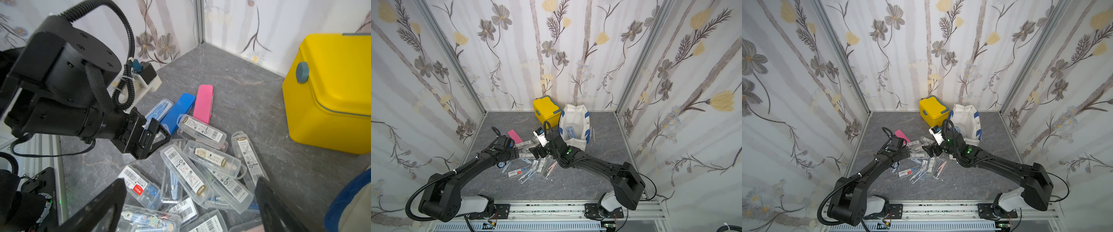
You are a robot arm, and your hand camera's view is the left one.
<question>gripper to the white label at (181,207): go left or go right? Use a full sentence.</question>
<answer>With the gripper as reference, the white label at (181,207) sits to the left.</answer>
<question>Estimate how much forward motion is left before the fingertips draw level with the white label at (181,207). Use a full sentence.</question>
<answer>The gripper's remaining advance to be level with the white label at (181,207) is 0.096 m.</answer>
